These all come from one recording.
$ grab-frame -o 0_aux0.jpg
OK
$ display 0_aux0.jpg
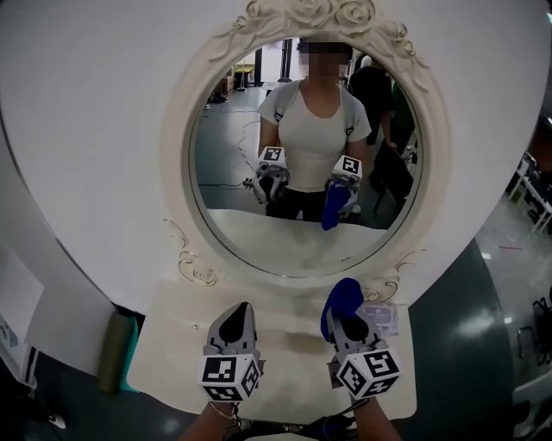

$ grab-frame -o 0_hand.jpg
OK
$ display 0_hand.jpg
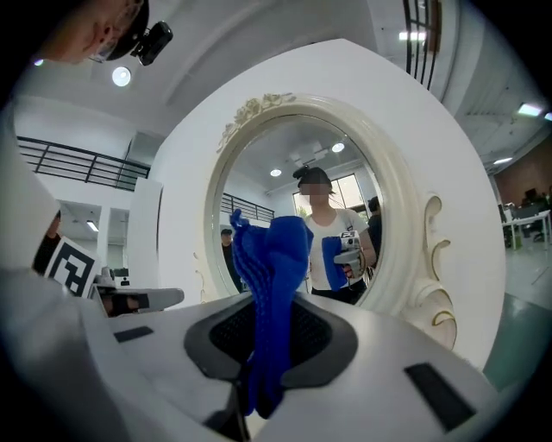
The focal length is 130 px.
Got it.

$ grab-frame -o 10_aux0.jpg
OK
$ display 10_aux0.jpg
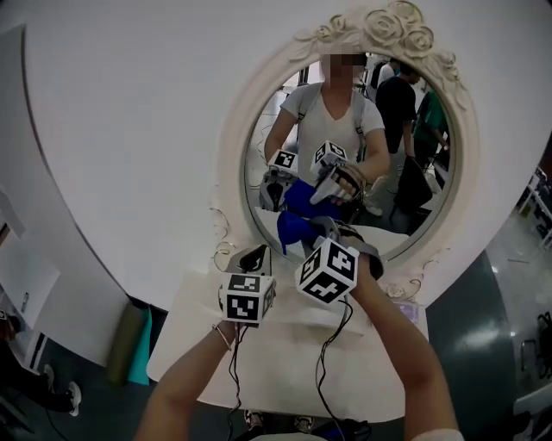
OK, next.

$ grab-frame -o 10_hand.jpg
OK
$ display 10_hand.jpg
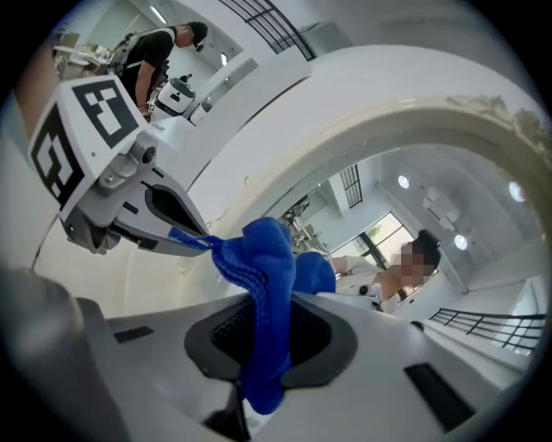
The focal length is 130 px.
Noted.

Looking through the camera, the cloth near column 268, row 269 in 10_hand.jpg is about 9 cm away.
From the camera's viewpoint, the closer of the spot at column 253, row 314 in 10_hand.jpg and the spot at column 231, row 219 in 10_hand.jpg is the spot at column 253, row 314 in 10_hand.jpg.
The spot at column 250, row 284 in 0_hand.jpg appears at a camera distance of 9 cm.
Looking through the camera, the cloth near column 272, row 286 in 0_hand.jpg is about 8 cm away.
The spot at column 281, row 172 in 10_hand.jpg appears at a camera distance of 18 cm.
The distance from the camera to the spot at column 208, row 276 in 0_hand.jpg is 35 cm.
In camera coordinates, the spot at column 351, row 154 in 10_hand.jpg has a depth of 16 cm.
